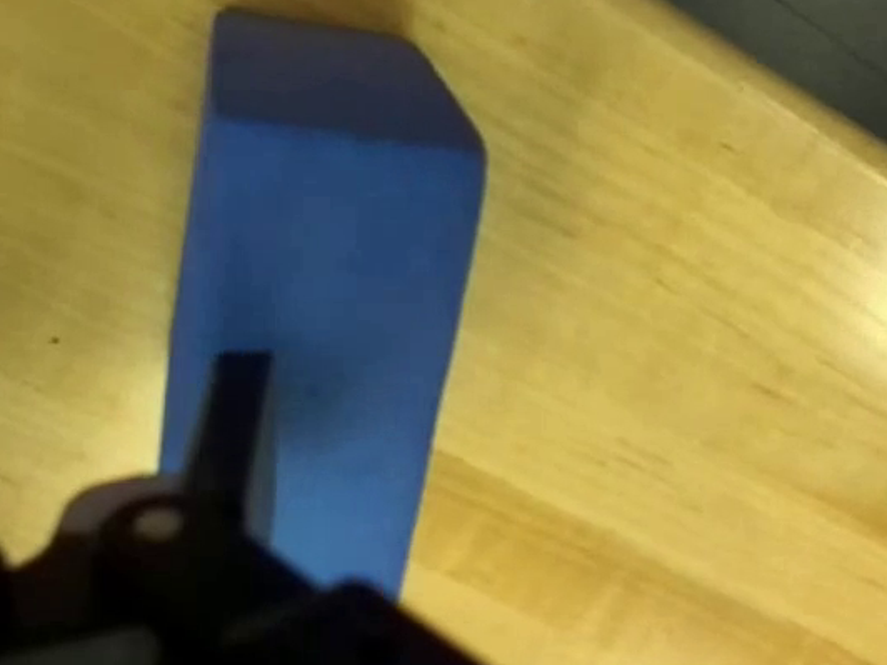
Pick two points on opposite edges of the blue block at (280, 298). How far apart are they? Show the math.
True size ≈ 3.7 cm
Edge pixels: (179, 284), (457, 323)
Size in pixels = √((457 - 179)² + (323 - 284)²) = 281 px
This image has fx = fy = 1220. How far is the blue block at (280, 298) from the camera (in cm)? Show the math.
Distance from the camera = focal length × true size / size in pixels = 1220 × 3.7 / 281 = 16.1 cm
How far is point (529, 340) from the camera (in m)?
0.250
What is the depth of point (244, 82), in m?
0.170
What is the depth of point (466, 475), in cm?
25.9
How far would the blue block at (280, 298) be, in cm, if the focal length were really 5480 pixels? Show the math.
Distance from the camera = focal length × true size / size in pixels = 5480 × 3.7 / 281 = 72.2 cm
